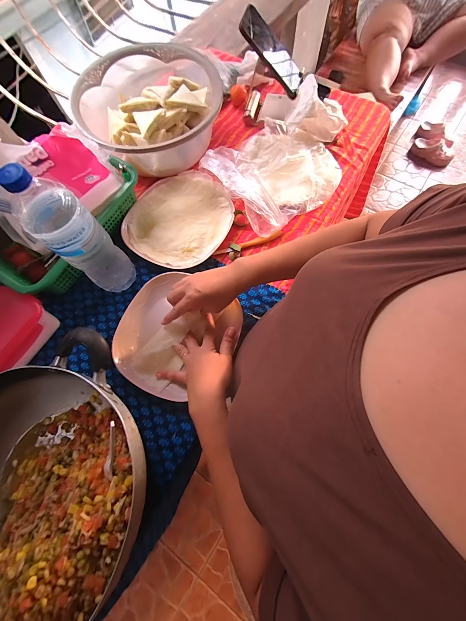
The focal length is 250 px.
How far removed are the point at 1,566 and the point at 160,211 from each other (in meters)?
0.599

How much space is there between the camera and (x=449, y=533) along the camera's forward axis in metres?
0.113

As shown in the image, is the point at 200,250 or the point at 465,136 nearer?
the point at 200,250

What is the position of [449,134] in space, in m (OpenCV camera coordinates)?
(1.447, -1.173, 1.681)

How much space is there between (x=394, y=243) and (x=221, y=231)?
36.2 centimetres

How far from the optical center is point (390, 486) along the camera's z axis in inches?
5.21

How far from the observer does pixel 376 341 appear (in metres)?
0.176

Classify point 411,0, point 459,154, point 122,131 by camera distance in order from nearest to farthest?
point 122,131
point 411,0
point 459,154

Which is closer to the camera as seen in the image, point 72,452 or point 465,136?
point 72,452

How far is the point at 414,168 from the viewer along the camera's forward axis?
162.0 cm

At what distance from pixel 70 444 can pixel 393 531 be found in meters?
0.433

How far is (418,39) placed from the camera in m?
1.302

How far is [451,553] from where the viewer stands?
110 mm

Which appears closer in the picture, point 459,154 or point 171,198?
point 171,198

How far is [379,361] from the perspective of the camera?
0.548ft

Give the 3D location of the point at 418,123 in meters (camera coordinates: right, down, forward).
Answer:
(1.263, -1.270, 1.712)

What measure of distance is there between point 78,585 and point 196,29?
4.608ft

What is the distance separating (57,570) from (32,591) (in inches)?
1.21

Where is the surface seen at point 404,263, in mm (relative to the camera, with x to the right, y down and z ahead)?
(134, -36, 196)

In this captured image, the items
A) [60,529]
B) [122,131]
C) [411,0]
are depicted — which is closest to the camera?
[60,529]

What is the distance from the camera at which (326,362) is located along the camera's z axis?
19.4 cm

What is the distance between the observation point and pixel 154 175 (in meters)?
0.558

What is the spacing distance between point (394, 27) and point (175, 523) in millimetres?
2564
